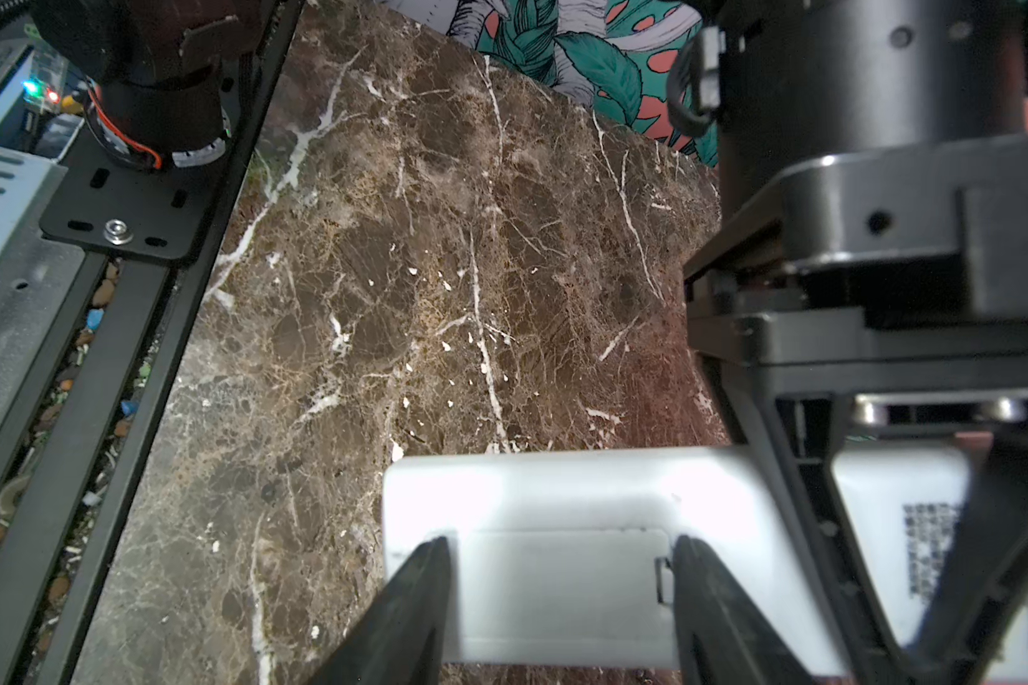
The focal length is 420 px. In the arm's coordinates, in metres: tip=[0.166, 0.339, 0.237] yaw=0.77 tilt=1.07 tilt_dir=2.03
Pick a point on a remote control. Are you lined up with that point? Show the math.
Remote control: pixel (547, 487)
Where the gripper would land if it went straight down: (543, 565)
Error right in the picture ≈ 0.000 m
Error up in the picture ≈ 0.016 m
Picture right, in the arm's axes = (cos(yaw), sin(yaw)) = (cos(0.77), sin(0.77)) = (0.718, 0.696)
Picture up, in the arm's axes = (-sin(yaw), cos(yaw)) = (-0.696, 0.718)
Move = error right × picture right + error up × picture up = 0.000 × (0.718, 0.696) + 0.016 × (-0.696, 0.718) = (-0.011, 0.011) m
Target = tip + move = (0.166, 0.339) + (-0.011, 0.011) = (0.155, 0.350) m
Distance to move = √((-0.011)² + 0.011²) = 0.016 m
Lined up (within 0.02 m)? 0.016 < 0.02, so yes
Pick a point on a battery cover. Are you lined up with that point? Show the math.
Battery cover: pixel (563, 589)
Where the gripper would land if it went straight down: (543, 565)
Error right in the picture ≈ 0.006 m
Error up in the picture ≈ -0.004 m
Picture right, in the arm's axes = (cos(yaw), sin(yaw)) = (cos(0.77), sin(0.77)) = (0.718, 0.696)
Picture up, in the arm's axes = (-sin(yaw), cos(yaw)) = (-0.696, 0.718)
Move = error right × picture right + error up × picture up = 0.006 × (0.718, 0.696) + (-0.004) × (-0.696, 0.718) = (0.007, 0.001) m
Target = tip + move = (0.166, 0.339) + (0.007, 0.001) = (0.173, 0.340) m
Distance to move = √(0.007² + 0.001²) = 0.007 m
Lined up (within 0.02 m)? 0.007 < 0.02, so yes
